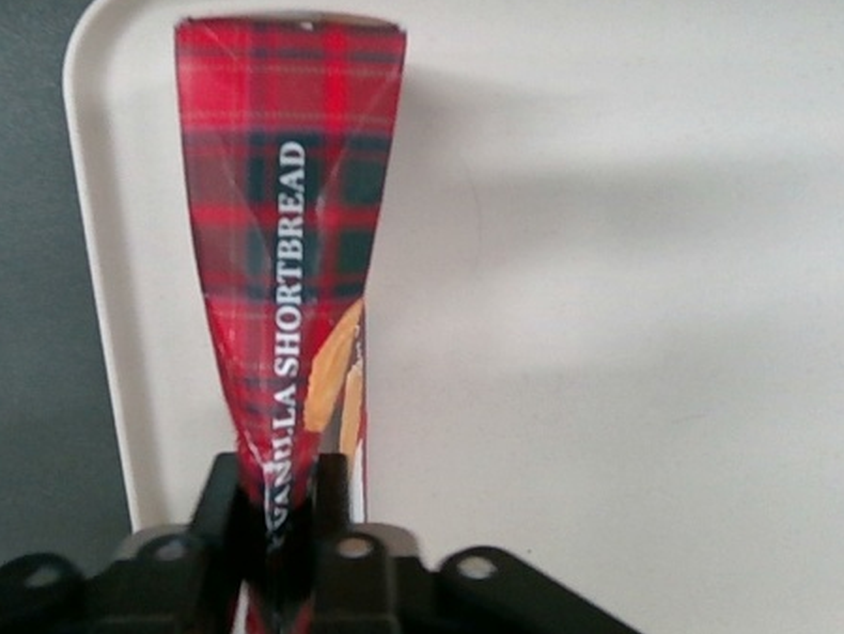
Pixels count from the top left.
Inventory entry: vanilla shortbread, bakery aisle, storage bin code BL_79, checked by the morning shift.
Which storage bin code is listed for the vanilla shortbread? The storage bin code listed is BL_79.
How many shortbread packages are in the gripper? There is one shortbread package in the gripper.
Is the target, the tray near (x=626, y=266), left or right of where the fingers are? Right
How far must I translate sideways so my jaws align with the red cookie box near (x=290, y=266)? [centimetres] Right by 0.5 cm
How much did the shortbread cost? I can't tell the price of the shortbread from the photo.
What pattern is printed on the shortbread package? A red and green tartan plaid
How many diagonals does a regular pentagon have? A regular pentagon has five diagonals.
